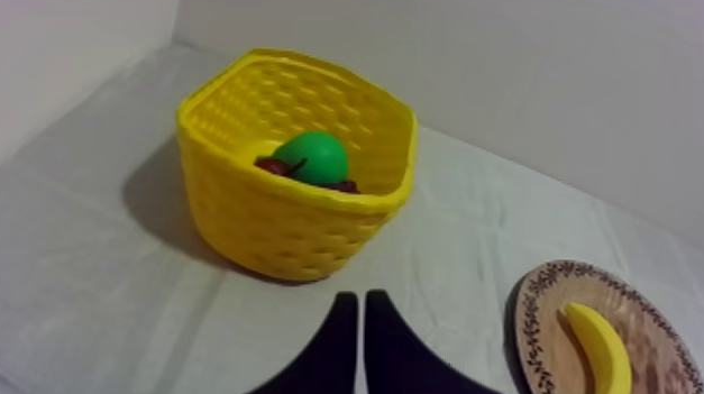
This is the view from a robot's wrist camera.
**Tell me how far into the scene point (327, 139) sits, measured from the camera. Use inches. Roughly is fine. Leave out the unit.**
17

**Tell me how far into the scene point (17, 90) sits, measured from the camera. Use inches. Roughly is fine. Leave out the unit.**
15

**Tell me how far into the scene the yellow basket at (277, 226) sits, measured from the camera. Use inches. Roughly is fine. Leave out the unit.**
13

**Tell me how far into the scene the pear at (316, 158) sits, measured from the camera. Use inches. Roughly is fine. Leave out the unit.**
17

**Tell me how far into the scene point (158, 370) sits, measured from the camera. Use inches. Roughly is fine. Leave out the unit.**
11

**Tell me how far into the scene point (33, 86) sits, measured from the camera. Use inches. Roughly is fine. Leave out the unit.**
16

